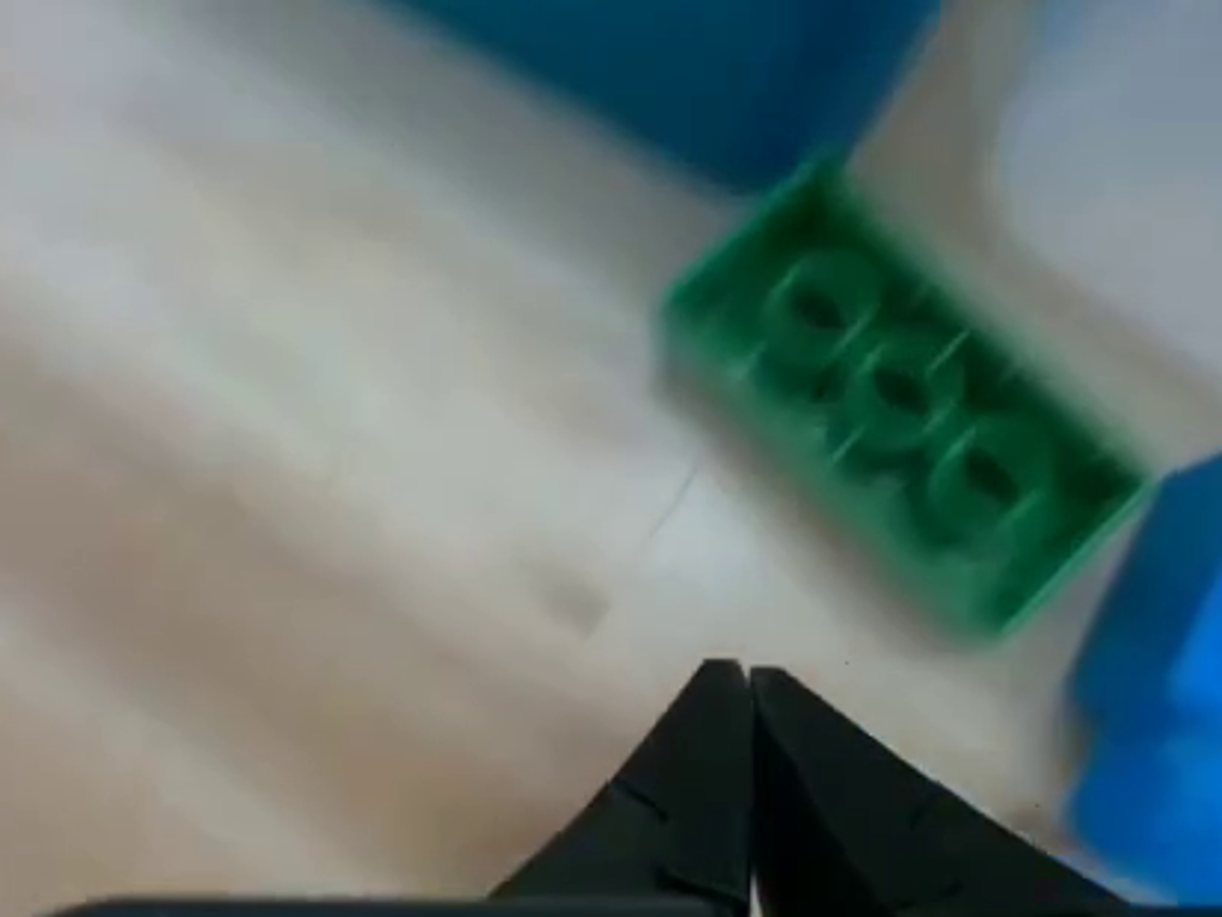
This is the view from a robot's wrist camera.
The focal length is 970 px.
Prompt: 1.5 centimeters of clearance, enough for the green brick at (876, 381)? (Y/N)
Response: N

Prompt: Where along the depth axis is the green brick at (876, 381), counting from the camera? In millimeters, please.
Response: 132

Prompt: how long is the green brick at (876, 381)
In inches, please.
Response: 2.5

